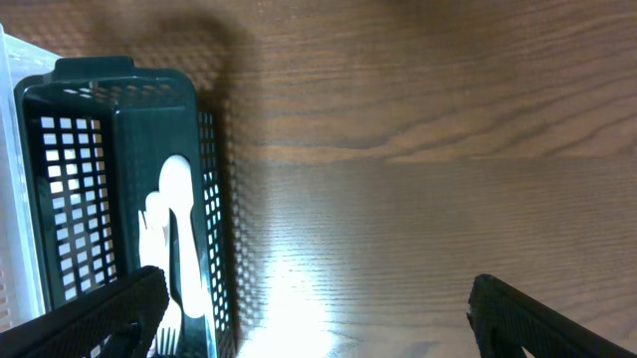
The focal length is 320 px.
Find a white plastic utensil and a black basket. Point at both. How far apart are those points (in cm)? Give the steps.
White plastic utensil: at (175, 179), depth ~ 29.9 cm
Black basket: at (109, 117), depth ~ 29.5 cm
Gap across the image ~ 8.2 cm
Depth gap = 29.9 - 29.5 = 0.4 cm
Straight-line distance = sqrt(gap across the image**2 + depth gap**2) = sqrt(8.2**2 + 0.4**2) = 8.2 cm
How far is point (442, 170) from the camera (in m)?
0.299
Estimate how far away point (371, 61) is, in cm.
29.0
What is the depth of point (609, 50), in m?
0.280
